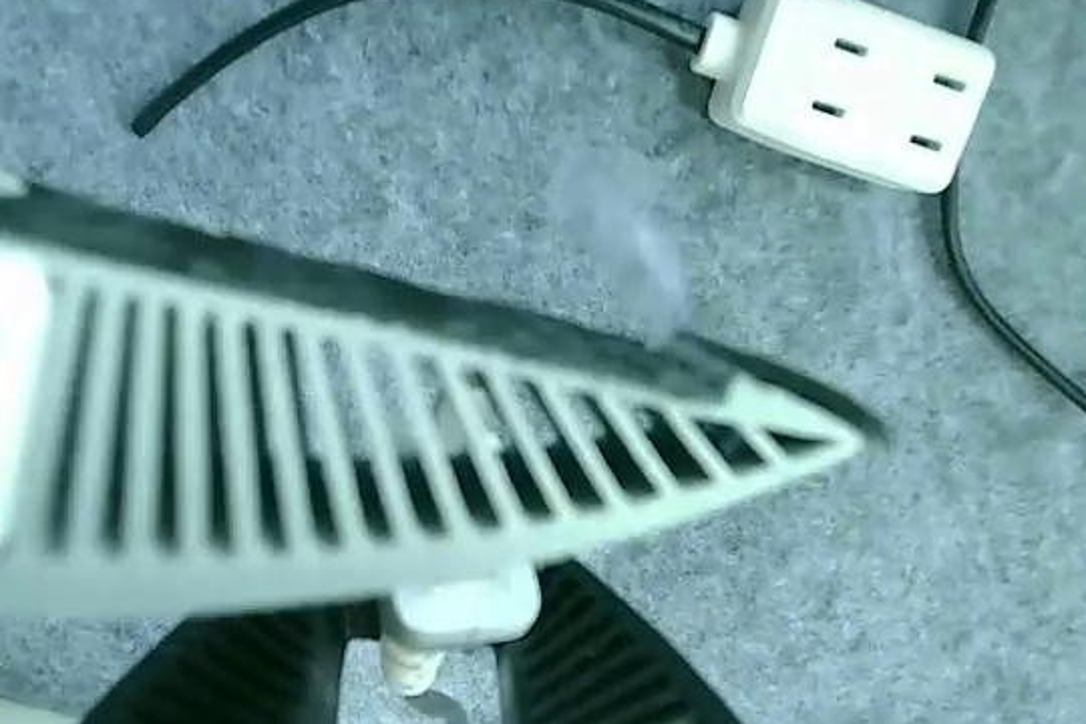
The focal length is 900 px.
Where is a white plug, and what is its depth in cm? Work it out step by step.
Location: (831, 79)
Opposite edges: (706, 36), (972, 128)
Apparent size = √((972 − 706)² + (128 − 36)²) = 281 px
Actual size ≈ 5.6 cm
Depth = focal length × actual size / apparent size = 900 × 5.6 / 281 = 17.9 cm
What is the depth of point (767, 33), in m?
0.175
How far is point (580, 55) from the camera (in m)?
0.193
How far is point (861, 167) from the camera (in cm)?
18.5
